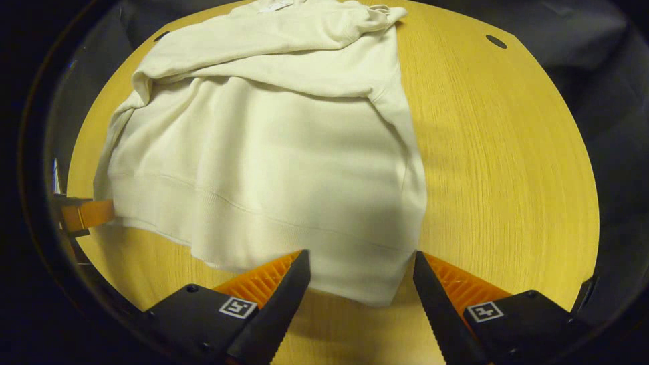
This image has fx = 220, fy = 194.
Query: Estimate how far from the lens the surface at (317, 44) is.
[a] 11 cm
[b] 39 cm
[c] 21 cm
Result: c
Query: Give the depth of the surface at (457, 19) relative to the camera.
[a] 13 cm
[b] 28 cm
Result: b
Query: Would the surface at (463, 263) be farther from the viewpoint than the surface at (412, 15)?
[a] No
[b] Yes
Result: a
Query: Is it more than 24 cm from the camera to the surface at (255, 246)?
[a] No
[b] Yes
Result: a
Query: Of the two, the surface at (415, 50) and the surface at (506, 162), which one is farther back?
[a] the surface at (415, 50)
[b] the surface at (506, 162)
Result: a
